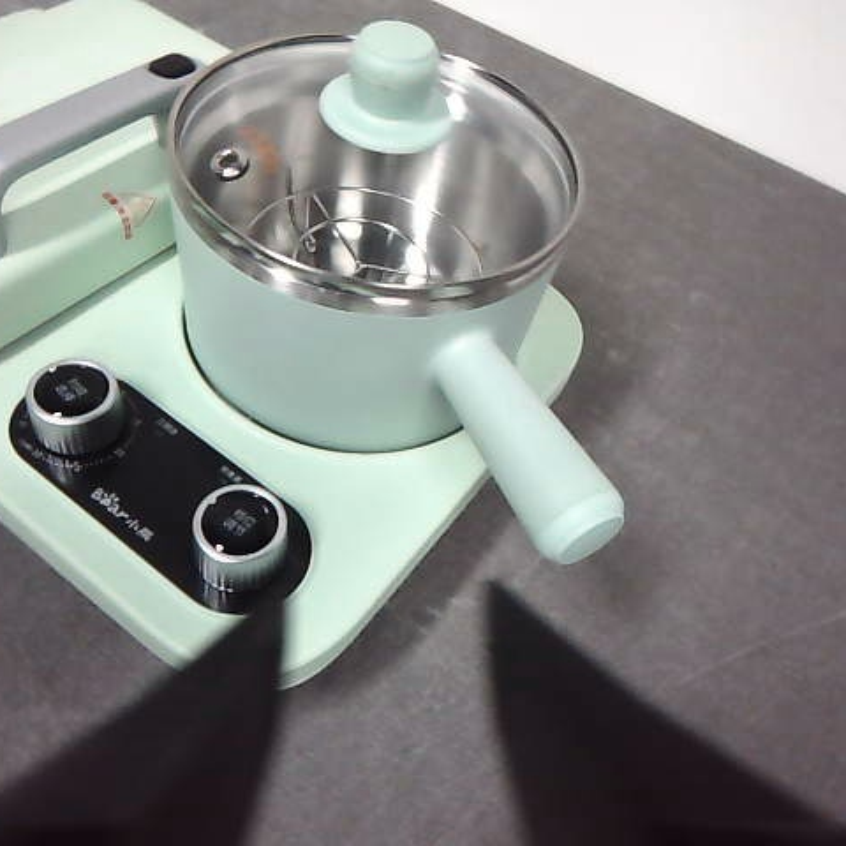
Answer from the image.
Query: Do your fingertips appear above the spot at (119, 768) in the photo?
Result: yes
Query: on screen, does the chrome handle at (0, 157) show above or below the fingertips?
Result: above
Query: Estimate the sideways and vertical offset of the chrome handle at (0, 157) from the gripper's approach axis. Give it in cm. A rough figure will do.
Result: 14 cm to the left, then 6 cm up
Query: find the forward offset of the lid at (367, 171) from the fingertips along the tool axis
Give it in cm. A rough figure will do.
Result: 21 cm
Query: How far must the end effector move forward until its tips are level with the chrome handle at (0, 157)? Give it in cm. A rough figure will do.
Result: 21 cm
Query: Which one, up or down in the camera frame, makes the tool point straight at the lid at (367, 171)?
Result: up
